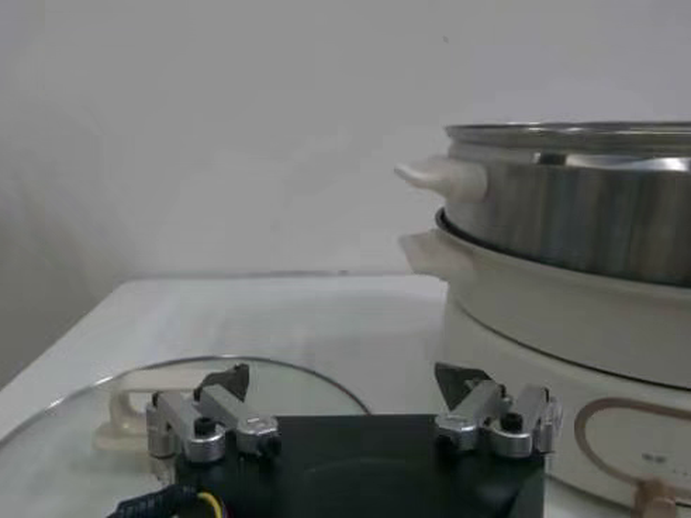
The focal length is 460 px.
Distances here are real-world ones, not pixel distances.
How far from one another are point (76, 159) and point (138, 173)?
87mm

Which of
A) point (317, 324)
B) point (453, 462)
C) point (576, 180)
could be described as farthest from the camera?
point (317, 324)

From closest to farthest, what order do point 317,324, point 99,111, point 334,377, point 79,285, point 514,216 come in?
point 514,216 < point 334,377 < point 317,324 < point 99,111 < point 79,285

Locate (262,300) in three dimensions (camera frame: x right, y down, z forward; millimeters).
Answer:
(-109, 54, 599)

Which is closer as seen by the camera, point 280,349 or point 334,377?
point 334,377

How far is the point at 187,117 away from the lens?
617 mm

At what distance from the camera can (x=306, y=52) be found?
1.978 feet

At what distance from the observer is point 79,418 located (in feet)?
1.16

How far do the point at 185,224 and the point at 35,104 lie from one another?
25.1 cm

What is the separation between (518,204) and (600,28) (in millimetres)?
487

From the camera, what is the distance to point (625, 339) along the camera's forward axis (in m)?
0.25

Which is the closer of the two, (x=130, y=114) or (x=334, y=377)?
(x=334, y=377)

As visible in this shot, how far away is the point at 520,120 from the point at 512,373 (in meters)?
0.45

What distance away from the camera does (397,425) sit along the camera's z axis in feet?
0.56

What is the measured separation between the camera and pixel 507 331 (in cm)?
30.3

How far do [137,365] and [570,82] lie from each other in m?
0.64

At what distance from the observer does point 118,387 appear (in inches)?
11.19

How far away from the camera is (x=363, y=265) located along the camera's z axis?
697 mm

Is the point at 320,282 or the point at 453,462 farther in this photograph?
the point at 320,282

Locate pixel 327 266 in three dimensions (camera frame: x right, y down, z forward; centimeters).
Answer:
(-2.9, 1.2, 69.4)

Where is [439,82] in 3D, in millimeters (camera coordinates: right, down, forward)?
(125, -235, 625)

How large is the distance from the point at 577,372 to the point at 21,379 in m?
0.46

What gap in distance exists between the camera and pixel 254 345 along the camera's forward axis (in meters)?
0.48
